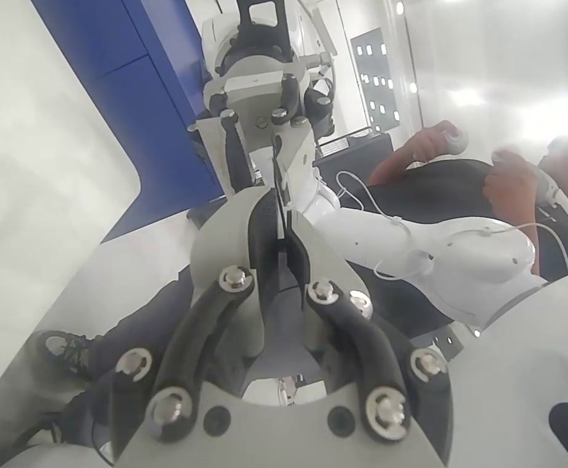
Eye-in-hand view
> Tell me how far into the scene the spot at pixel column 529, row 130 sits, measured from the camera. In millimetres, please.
3024
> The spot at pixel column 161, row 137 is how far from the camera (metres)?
0.559
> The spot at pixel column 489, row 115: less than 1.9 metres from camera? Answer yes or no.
no
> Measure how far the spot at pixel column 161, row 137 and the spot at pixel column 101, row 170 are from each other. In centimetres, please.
16.1
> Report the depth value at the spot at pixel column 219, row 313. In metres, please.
0.080
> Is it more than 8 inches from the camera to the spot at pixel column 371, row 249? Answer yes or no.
yes
